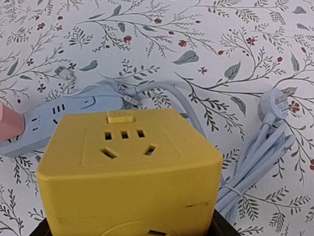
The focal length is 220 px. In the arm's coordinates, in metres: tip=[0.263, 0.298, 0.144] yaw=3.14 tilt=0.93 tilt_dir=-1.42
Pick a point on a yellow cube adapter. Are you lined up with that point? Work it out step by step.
Yellow cube adapter: at (129, 176)
Going straight down, the gripper lands at: (132, 218)
Offset right in the picture ≈ 0.009 m
Offset up in the picture ≈ 0.013 m
Picture right, in the arm's axes = (cos(yaw), sin(yaw)) = (cos(3.14), sin(3.14)) = (-1.000, 0.002)
Picture up, in the arm's axes = (-sin(yaw), cos(yaw)) = (-0.002, -1.000)
Move = offset right × picture right + offset up × picture up = 0.009 × (-1.000, 0.002) + 0.013 × (-0.002, -1.000) = (-0.009, -0.013) m
Goal = tip + move = (0.263, 0.298) + (-0.009, -0.013) = (0.254, 0.285) m
Distance to move = √((-0.009)² + (-0.013)²) = 0.016 m
Lined up (within 0.02 m)? 0.016 < 0.02, so yes
